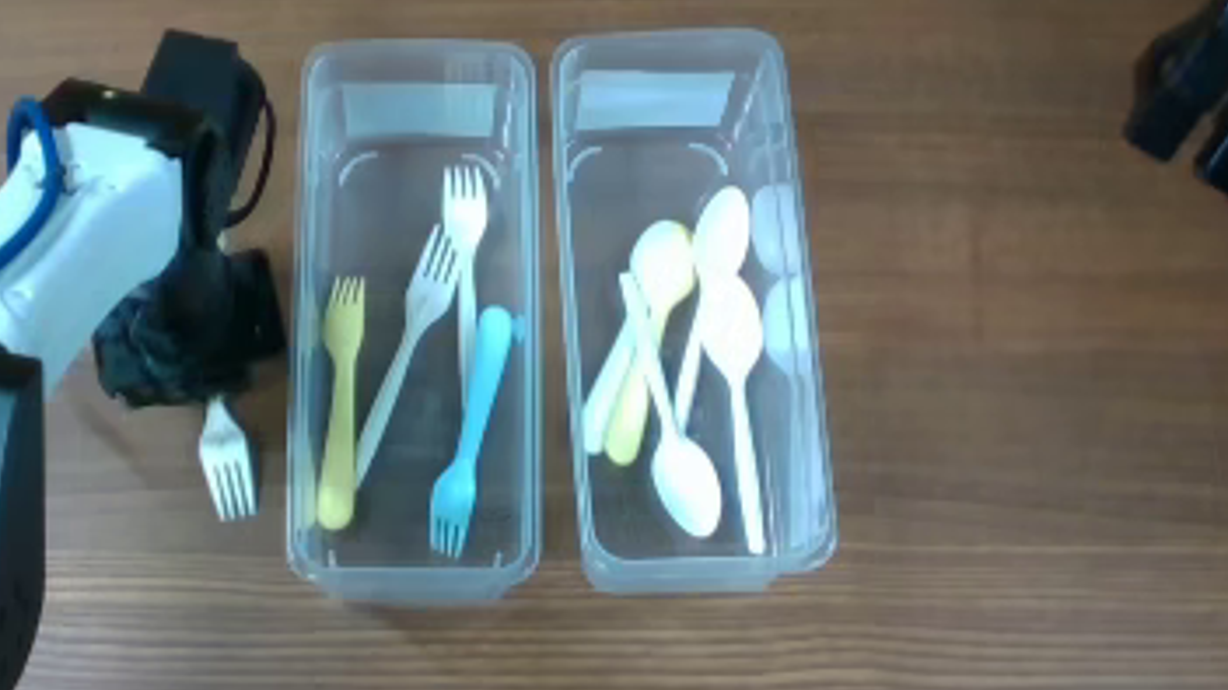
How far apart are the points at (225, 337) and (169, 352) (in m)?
0.031
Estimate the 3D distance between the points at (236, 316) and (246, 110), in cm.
11.1
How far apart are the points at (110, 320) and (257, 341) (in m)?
0.081
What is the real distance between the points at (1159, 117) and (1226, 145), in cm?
3.0
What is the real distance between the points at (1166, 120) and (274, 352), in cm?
43.8
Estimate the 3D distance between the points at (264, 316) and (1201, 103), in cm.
45.8
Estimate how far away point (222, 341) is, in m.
0.835
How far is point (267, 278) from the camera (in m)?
0.857
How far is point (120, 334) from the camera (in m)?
0.848
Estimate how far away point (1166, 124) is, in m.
0.593
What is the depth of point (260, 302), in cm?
85.1
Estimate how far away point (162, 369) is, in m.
0.838
